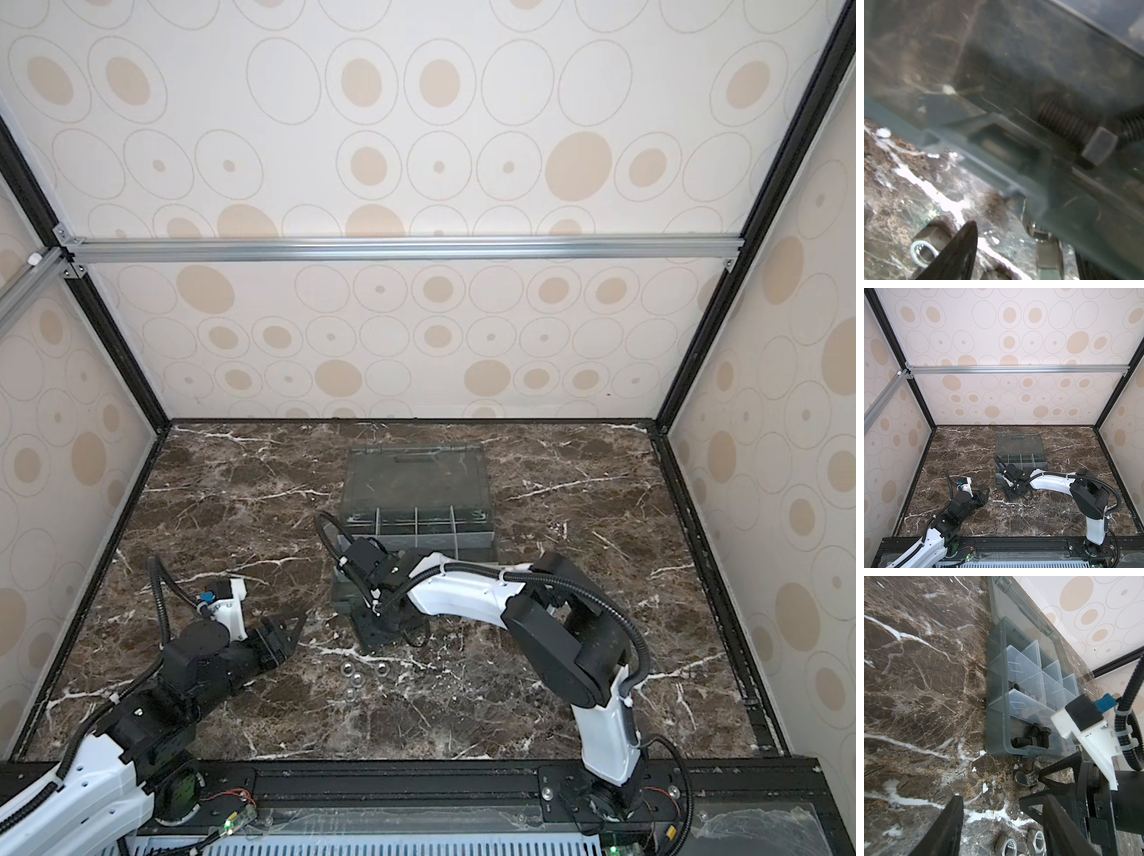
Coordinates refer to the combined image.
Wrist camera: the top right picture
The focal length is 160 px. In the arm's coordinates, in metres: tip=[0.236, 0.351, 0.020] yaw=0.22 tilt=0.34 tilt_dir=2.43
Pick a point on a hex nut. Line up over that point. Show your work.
Hex nut: pixel (923, 250)
Spot straight below the gripper: (1025, 221)
Gap right in the image: about -0.074 m
Gap up in the image: about -0.027 m
Image right, in the arm's axes = (cos(yaw), sin(yaw)) = (cos(0.22), sin(0.22)) = (0.976, 0.218)
Image up, in the arm's axes = (-sin(yaw), cos(yaw)) = (-0.218, 0.976)
Move = gap right * image right + gap up * image up = -0.074 * (0.976, 0.218) + (-0.027) * (-0.218, 0.976) = (-0.066, -0.042) m
New position = tip + move = (0.236, 0.351) + (-0.066, -0.042) = (0.170, 0.309) m
Length of the move = sqrt((-0.066)^2 + (-0.042)^2) = 0.078 m
Lined up to begin with (within 0.02 m)? 0.078 >= 0.02, so no
